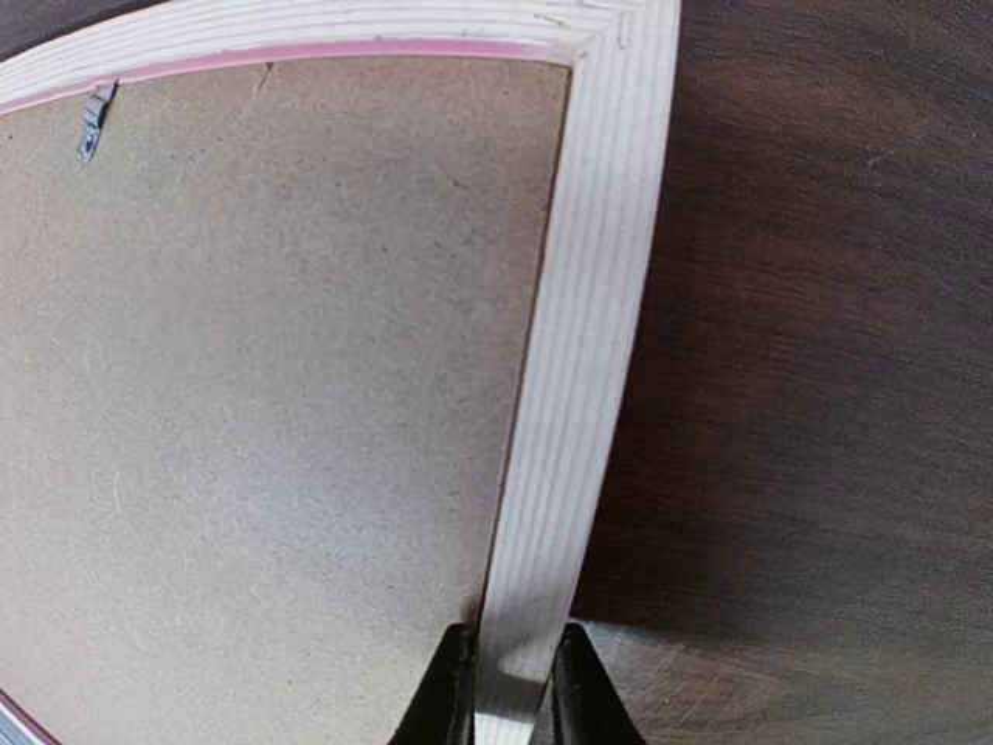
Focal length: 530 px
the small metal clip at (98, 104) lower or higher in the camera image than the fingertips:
higher
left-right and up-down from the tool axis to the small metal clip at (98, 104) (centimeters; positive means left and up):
[9.8, 10.9]
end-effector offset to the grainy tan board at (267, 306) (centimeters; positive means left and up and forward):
[4.5, 6.1, 2.5]
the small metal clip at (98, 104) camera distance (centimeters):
8.8
